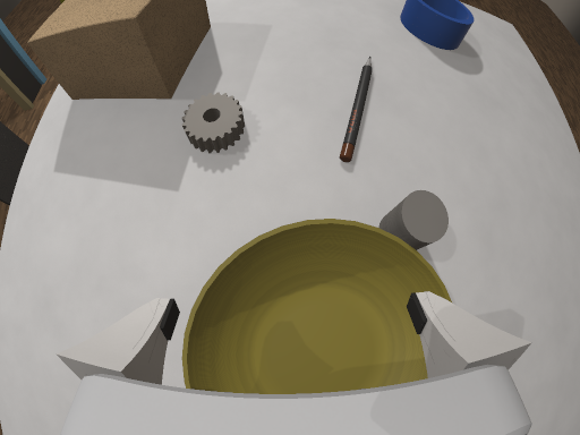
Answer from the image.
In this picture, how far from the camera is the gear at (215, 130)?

0.207 metres

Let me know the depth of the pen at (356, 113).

0.228 metres

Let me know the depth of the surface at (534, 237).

0.212 metres

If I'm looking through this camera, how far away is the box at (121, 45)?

0.170 metres

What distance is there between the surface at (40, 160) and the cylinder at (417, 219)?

0.359 metres

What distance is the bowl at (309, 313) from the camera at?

0.185 metres

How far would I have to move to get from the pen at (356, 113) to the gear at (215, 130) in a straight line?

0.118 metres

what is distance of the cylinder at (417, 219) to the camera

0.165 metres

